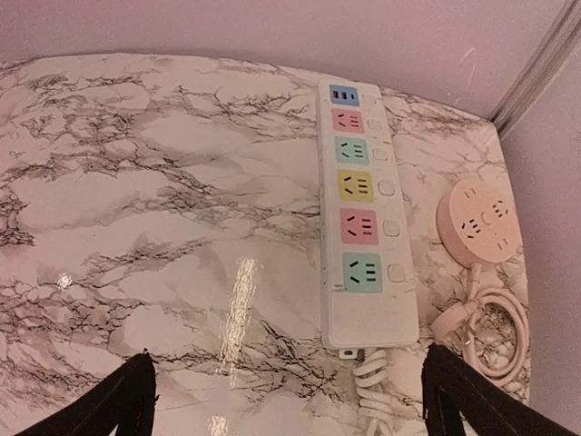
<question>If a banner gradually covered the image from the top down, which of the blue cube socket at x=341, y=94 or the white socket strip would be hidden first?
A. the white socket strip
B. the blue cube socket</question>
<answer>B</answer>
<question>If this photo were mirrored horizontally, on which side of the blue cube socket would the gripper appear, left or right?
A. left
B. right</question>
<answer>B</answer>
